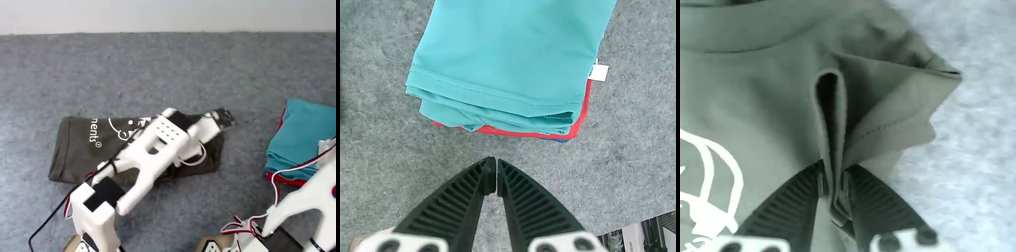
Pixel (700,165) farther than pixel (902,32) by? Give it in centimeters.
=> ~2.6 cm
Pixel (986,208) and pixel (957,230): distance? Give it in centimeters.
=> ~2.7 cm
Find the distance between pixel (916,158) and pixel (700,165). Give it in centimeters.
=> ~14.1 cm
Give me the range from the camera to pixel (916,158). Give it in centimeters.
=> ~15.9 cm
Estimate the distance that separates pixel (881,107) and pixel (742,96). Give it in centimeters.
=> ~8.1 cm
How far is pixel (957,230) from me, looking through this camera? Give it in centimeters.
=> ~17.9 cm
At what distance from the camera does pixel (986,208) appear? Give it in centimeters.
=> ~17.2 cm
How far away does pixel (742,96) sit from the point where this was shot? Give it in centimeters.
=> ~13.8 cm
